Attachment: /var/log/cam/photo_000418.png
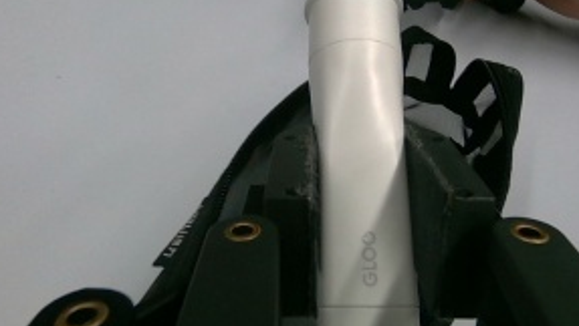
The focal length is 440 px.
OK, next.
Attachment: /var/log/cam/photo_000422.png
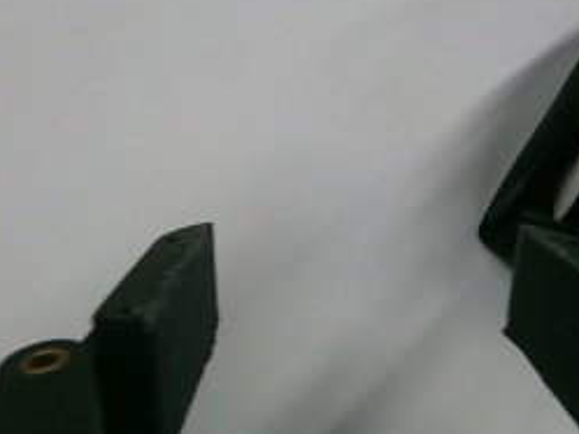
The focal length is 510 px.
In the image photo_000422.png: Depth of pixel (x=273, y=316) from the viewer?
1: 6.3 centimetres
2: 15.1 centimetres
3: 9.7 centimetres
2
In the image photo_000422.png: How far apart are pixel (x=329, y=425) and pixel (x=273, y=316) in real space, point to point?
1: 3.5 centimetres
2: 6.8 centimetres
1
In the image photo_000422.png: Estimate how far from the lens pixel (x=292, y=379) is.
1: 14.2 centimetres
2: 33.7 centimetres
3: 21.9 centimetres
1
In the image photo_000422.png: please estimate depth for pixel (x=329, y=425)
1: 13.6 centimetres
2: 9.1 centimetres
1
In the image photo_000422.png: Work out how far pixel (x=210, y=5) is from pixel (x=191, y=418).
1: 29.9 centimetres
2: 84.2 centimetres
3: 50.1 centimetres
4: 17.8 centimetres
4
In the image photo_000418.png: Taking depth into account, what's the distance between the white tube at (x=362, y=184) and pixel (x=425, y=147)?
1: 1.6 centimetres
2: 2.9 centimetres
1
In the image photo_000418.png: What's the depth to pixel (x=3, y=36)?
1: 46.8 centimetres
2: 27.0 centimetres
2
